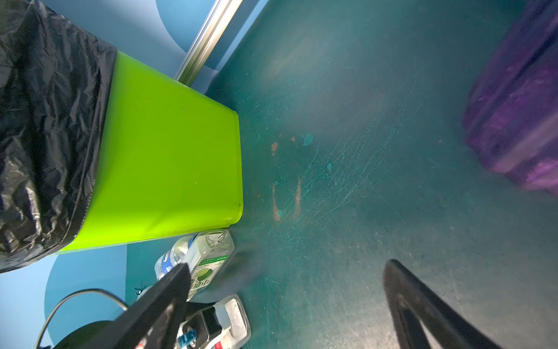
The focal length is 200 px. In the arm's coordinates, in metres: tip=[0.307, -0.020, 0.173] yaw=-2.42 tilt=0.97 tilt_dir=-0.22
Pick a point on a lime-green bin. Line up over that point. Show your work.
Lime-green bin: pixel (167, 189)
Where the gripper would land: (374, 242)
Gap right in the image ≈ -0.224 m
Gap up in the image ≈ 0.061 m
Image right, in the arm's axes = (cos(yaw), sin(yaw)) = (cos(-2.42), sin(-2.42)) = (-0.751, -0.661)
Image up, in the arm's axes = (-sin(yaw), cos(yaw)) = (0.661, -0.751)
Move = gap right * image right + gap up * image up = -0.224 * (-0.751, -0.661) + 0.061 * (0.661, -0.751) = (0.209, 0.102) m
Goal = tip + move = (0.307, -0.020) + (0.209, 0.102) = (0.516, 0.082) m
Distance to move = sqrt(0.209^2 + 0.102^2) = 0.233 m
Lined up already (within 0.02 m)? 0.233 >= 0.02, so no
